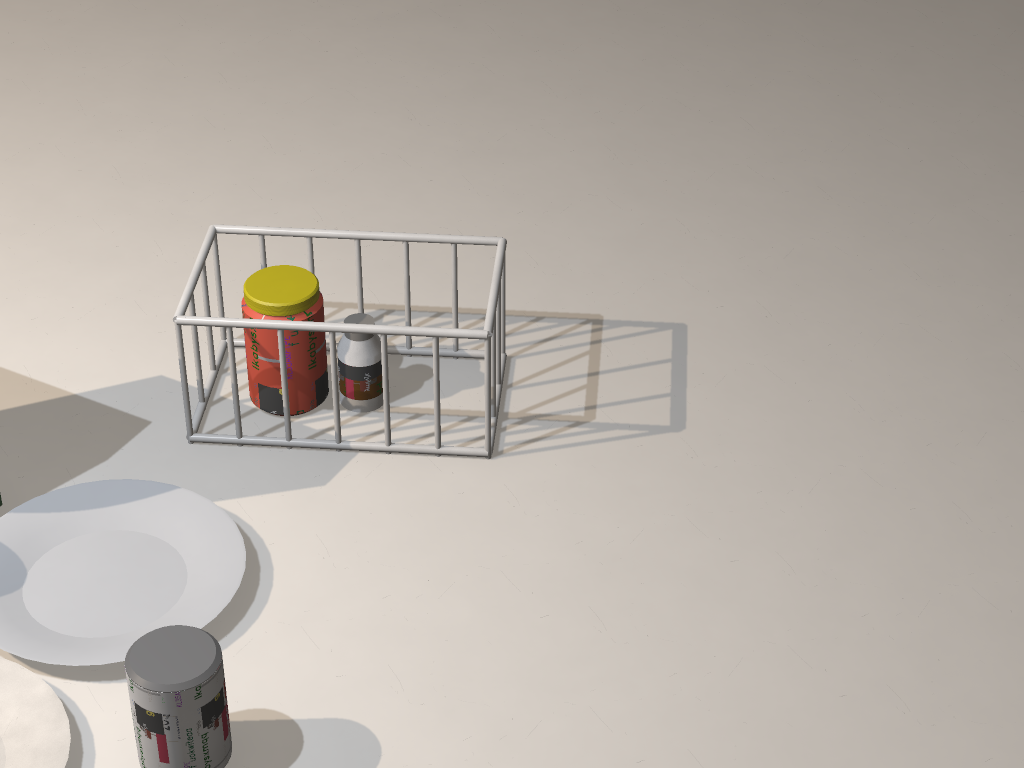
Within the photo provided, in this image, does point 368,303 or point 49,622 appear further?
point 368,303

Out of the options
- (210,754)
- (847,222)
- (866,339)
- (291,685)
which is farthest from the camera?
(847,222)

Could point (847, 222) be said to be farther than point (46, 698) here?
Yes

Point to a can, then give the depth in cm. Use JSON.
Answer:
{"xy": [179, 699], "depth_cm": 151.1}

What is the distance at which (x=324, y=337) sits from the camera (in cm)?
194.9

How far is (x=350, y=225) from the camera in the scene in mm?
2267

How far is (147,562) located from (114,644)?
0.372 ft

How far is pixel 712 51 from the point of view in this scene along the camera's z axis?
2.632m

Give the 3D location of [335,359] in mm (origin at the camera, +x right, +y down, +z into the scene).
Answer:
(-164, -23, 1861)

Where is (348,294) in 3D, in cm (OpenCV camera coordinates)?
(-17.6, -9.6, 215.0)

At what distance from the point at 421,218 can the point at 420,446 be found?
17.47 inches

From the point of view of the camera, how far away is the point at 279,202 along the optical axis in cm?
230.9

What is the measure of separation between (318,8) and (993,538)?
1.328 metres

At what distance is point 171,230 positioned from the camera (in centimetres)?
225.7

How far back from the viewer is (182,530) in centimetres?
181.1

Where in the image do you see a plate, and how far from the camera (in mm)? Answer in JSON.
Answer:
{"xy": [112, 568], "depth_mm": 1776}

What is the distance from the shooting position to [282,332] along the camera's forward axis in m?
1.848

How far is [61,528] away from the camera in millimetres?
1814

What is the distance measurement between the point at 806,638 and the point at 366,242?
0.769 m
